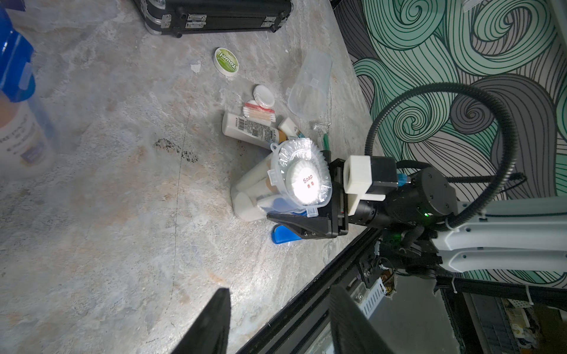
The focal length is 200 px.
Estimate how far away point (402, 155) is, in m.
0.705
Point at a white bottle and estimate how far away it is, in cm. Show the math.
Pixel: (243, 129)
Edge pixels: (249, 142), (256, 122)
Size in pixels = sqrt((256 - 249)^2 + (142 - 122)^2) = 21 px
Actual size: about 3.5 cm
Distance from the camera = focal length * actual size / size in pixels = 200 * 3.5 / 21 = 33.3 cm
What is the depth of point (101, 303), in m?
0.208
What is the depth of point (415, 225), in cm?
27.6
